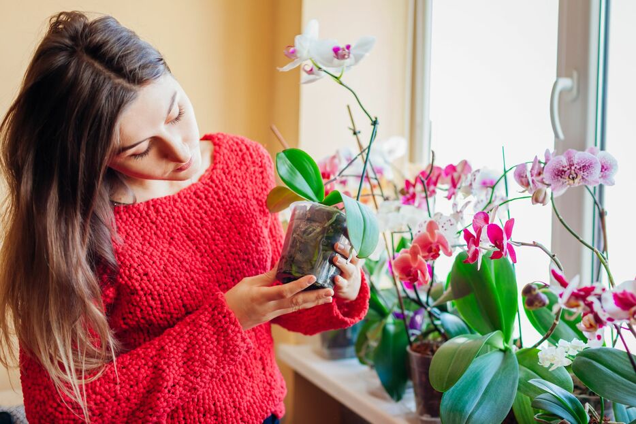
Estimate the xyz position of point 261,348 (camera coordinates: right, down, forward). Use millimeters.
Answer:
(-109, 263, 1051)

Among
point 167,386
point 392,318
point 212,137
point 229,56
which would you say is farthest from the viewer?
point 229,56

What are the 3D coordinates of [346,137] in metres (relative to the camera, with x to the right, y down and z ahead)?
(0.09, -0.23, 1.67)

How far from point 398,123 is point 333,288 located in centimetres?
97

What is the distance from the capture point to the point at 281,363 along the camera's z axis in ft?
5.73

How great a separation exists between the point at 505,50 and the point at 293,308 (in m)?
0.87

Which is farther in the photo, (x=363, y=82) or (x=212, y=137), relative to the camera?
(x=363, y=82)

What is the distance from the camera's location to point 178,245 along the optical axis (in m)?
0.96

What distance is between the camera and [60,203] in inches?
34.5

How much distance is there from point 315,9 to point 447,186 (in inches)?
25.3

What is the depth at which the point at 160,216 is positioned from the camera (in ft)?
3.14

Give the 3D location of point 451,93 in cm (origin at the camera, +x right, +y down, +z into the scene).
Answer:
(39, -34, 158)

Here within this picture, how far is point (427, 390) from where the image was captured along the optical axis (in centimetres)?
107

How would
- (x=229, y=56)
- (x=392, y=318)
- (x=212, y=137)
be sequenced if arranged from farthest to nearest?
(x=229, y=56), (x=392, y=318), (x=212, y=137)

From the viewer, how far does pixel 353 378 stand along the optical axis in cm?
140

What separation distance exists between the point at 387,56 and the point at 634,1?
798mm

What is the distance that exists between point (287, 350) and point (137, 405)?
2.72ft

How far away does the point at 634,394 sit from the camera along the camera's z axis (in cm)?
69

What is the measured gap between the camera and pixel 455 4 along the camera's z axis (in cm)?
156

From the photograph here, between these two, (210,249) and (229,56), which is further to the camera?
(229,56)

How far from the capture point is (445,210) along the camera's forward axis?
1.63 metres

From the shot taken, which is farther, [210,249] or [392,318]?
[392,318]

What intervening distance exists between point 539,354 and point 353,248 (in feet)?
1.03
